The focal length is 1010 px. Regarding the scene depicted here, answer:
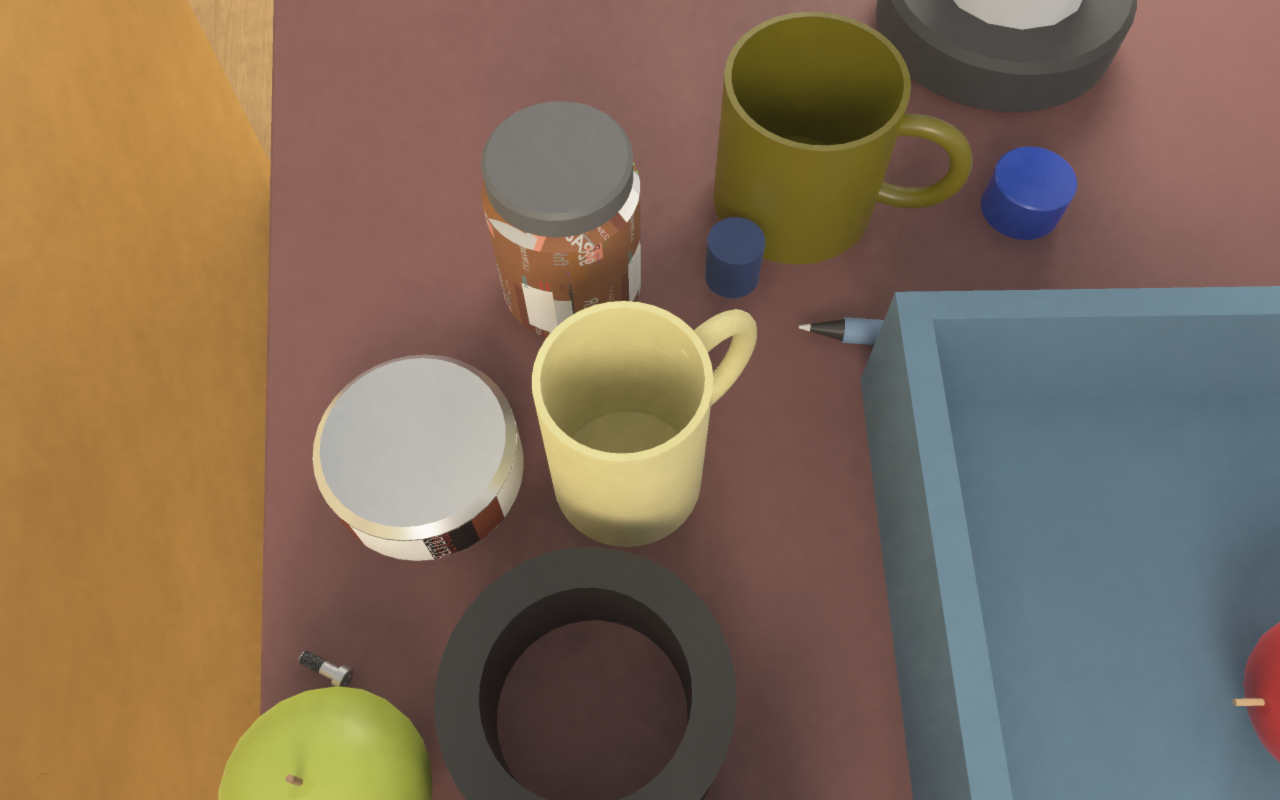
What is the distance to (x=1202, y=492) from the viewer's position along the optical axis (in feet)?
1.45

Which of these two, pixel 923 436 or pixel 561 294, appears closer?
pixel 923 436

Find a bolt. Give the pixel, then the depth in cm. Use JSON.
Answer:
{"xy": [327, 669], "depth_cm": 40.4}

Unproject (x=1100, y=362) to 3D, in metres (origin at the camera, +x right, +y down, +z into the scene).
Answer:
(0.196, -0.016, 0.431)

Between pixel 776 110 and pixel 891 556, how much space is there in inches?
9.24

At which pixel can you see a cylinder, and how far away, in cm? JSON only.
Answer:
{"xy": [1028, 193], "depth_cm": 48.6}

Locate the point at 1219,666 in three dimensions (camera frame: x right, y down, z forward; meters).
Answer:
(0.233, 0.107, 0.407)

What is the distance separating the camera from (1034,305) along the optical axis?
1.311ft

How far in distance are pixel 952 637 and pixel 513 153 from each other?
0.812 feet

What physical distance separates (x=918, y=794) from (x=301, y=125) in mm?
442

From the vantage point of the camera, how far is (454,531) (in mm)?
408

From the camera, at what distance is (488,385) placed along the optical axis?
431 mm

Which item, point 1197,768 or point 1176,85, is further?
point 1176,85

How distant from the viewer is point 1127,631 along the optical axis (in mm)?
413

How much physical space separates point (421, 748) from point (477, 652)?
0.126ft

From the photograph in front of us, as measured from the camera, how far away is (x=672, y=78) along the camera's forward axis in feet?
1.82

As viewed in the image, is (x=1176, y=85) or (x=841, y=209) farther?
(x=1176, y=85)

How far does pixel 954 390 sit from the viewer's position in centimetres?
45.2

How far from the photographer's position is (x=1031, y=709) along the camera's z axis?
400 millimetres
